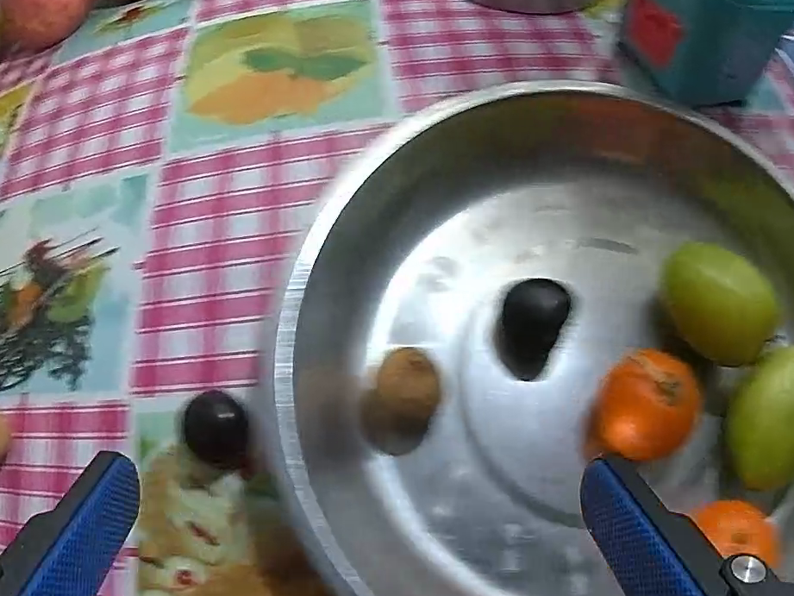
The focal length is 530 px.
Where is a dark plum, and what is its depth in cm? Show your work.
Pixel: (534, 310)
Edge pixels: (498, 313), (558, 339)
Size in the image = sqrt((558 - 498)^2 + (339 - 313)^2) = 65 px
True size: about 2.3 cm
Distance = focal length * true size / size in the image = 530 * 2.3 / 65 = 18.8 cm
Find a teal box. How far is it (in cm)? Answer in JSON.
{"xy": [709, 15], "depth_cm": 17.2}
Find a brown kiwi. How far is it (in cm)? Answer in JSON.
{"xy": [404, 395], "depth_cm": 16.6}
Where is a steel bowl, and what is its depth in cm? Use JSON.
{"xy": [566, 128], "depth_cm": 20.4}
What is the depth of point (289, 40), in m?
0.279
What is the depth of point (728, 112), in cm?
22.6
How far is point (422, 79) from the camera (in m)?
0.252
